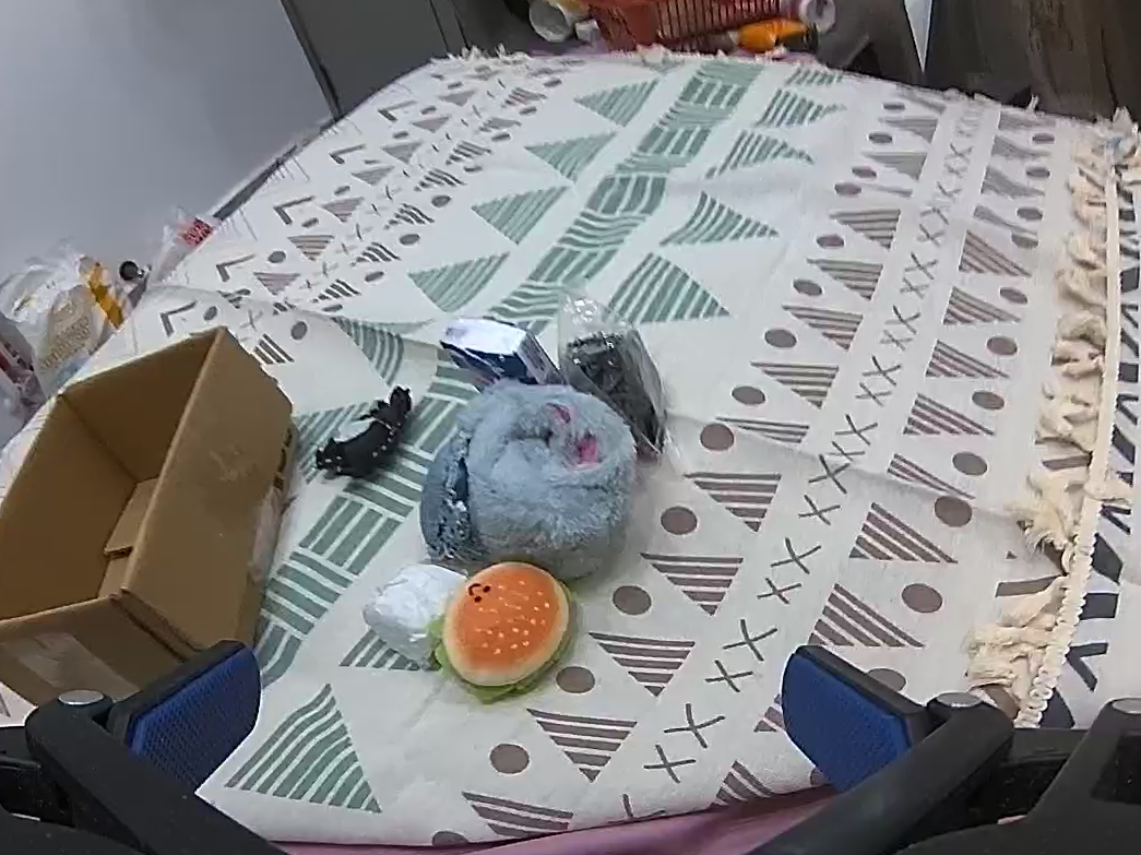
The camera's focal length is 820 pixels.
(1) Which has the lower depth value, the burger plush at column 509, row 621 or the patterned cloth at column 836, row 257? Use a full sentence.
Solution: Of the burger plush at column 509, row 621 and the patterned cloth at column 836, row 257, the camera is closer to the burger plush.
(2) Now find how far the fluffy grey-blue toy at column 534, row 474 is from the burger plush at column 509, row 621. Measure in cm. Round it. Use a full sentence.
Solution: The burger plush at column 509, row 621 and the fluffy grey-blue toy at column 534, row 474 sit about 6 centimeters from each other.
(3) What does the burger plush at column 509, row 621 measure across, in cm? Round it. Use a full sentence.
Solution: The true width of the burger plush at column 509, row 621 is 5 centimeters.
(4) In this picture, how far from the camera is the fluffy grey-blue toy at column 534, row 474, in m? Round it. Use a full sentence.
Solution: The range from the camera to the fluffy grey-blue toy at column 534, row 474 is 0.35 meters.
